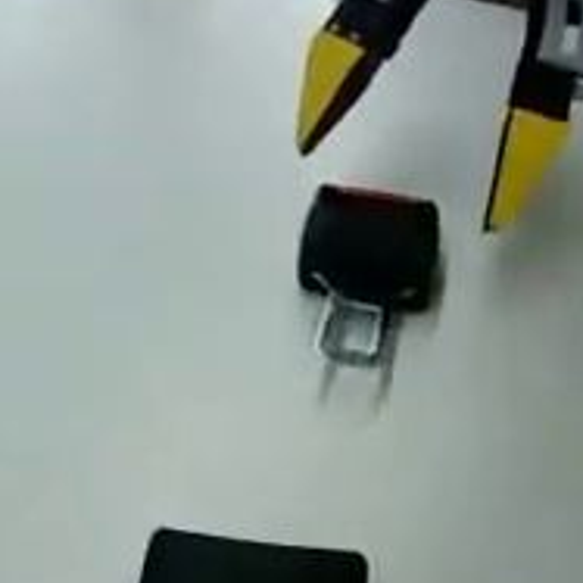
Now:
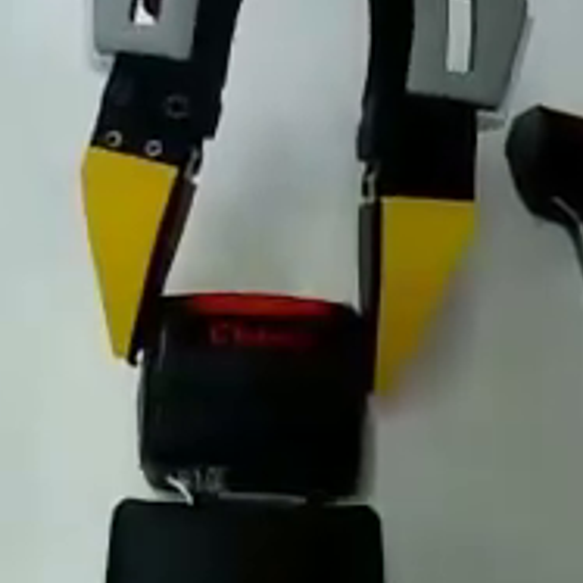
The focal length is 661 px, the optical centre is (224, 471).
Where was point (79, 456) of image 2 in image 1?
[167, 485]
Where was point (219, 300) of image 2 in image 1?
moved
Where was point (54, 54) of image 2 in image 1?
[208, 132]
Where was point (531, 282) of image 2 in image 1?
out of view
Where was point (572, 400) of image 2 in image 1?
out of view
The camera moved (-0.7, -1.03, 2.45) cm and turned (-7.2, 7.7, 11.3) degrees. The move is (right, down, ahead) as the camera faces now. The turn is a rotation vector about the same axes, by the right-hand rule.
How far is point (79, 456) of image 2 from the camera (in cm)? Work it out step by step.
Same point in image 1: (167, 485)
Lens distortion: small
With the camera's turn undone = (167, 485) rotated by (7.2, -7.7, -11.3) degrees = (72, 422)
Shift in y = 422 − 456 = -34 px
Pixels from centre = 422 − 471 = -49 px
Depth = (focal length × move down − pixels from centre × move ahead) / shift = (661 × (-1.03) − (-49) × 2.45) / (-34) = (-680.83 − (-120.05)) / (-34) = -560.78 / (-34) = 16.5 cm
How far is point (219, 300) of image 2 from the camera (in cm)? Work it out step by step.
Same point in image 1: it moved, so can't triangulate
Depth by eye ≈ 14.8 cm
